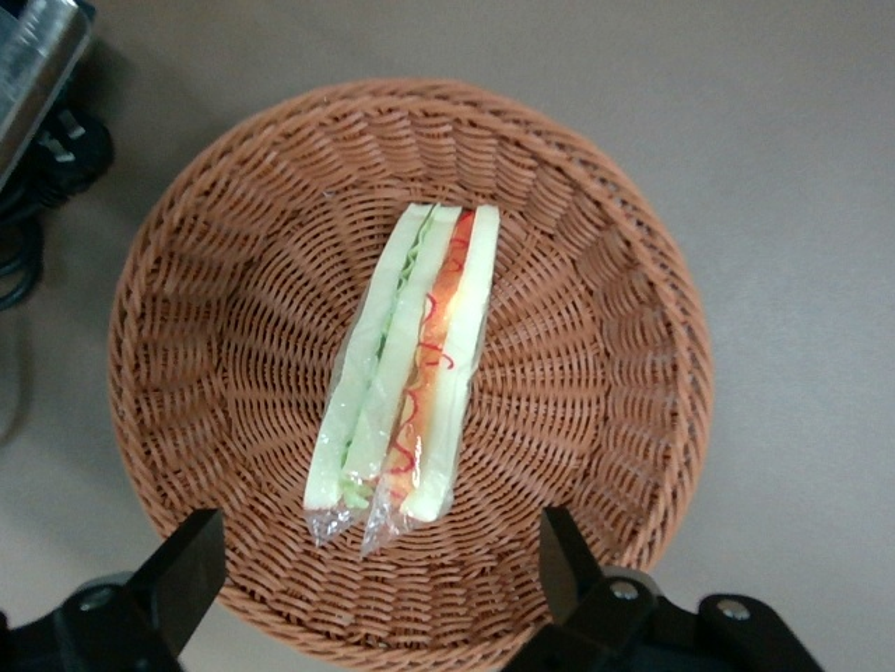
If the image were rotated a full 360 degrees, which side would the basket located at <252, 226> be on, left or right?
Answer:
left
Which side edge, right or left, could the basket located at <252, 226> reach only after the longer sideways trip?
Answer:
right
